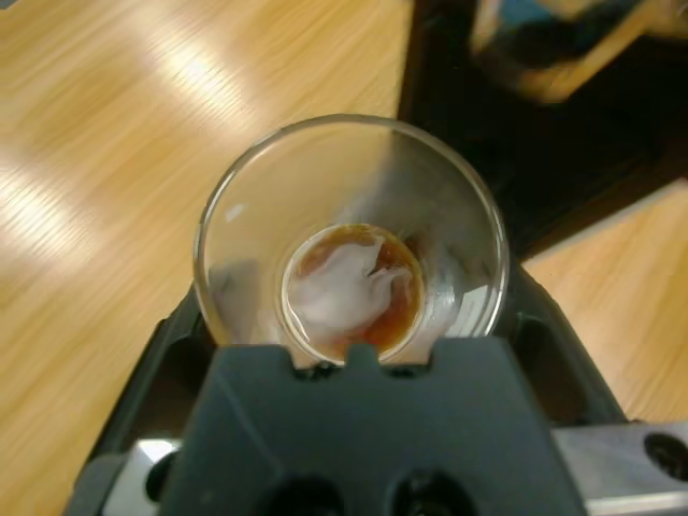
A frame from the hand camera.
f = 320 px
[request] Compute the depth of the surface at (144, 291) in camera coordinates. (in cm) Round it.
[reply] roughly 18 centimetres
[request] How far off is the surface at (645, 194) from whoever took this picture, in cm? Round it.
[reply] roughly 8 centimetres
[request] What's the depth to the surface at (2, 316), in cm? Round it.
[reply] roughly 17 centimetres
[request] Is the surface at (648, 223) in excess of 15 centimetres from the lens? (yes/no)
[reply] yes
